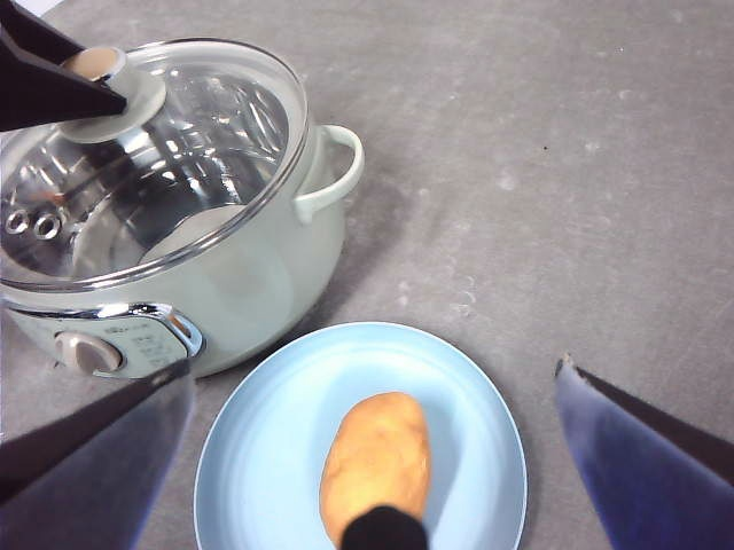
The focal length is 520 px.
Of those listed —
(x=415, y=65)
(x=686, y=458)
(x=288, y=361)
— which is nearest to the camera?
(x=686, y=458)

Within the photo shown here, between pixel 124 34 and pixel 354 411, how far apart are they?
26.90 inches

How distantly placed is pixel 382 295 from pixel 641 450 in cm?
33.8

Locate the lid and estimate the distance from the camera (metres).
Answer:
(195, 149), 0.438 metres

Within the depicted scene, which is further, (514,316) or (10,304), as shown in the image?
(514,316)

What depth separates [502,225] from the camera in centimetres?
43.9

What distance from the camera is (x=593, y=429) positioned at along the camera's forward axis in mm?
92

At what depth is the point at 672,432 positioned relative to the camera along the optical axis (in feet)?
0.250

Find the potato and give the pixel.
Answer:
(376,458)

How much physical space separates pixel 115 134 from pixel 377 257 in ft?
0.703

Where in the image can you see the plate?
(274,447)

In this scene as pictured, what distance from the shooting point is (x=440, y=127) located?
523 mm

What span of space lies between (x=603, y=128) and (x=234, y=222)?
0.369m

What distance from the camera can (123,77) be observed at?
0.996 ft

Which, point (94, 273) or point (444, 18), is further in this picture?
point (444, 18)

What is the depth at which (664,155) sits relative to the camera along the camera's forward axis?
1.504 ft

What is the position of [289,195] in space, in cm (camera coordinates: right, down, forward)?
(-5.3, -4.7, 31.3)

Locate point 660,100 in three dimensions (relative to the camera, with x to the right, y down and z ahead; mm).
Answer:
(273, -167, 501)

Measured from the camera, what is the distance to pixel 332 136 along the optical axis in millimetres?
354

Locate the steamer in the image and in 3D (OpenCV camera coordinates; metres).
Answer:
[265,275], at (-0.070, 0.001, 0.326)

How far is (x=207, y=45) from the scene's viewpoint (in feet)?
1.278
